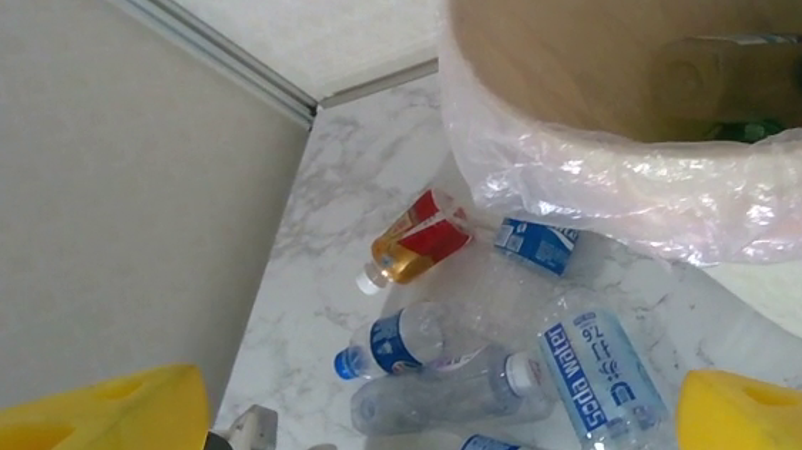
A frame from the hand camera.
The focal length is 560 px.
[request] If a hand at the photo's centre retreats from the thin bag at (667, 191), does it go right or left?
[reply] Left.
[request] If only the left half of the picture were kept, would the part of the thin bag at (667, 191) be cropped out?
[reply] Yes.
